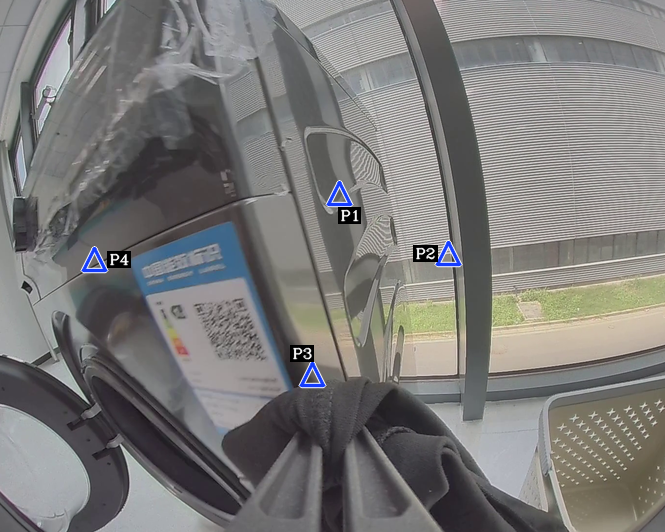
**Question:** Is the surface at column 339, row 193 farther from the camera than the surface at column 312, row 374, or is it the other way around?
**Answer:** the surface at column 339, row 193

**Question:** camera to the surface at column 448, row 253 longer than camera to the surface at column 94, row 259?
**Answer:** yes

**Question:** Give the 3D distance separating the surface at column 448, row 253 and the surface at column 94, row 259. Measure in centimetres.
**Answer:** ~70.4 cm

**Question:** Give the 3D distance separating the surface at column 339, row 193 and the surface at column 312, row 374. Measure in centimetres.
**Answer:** ~10.8 cm

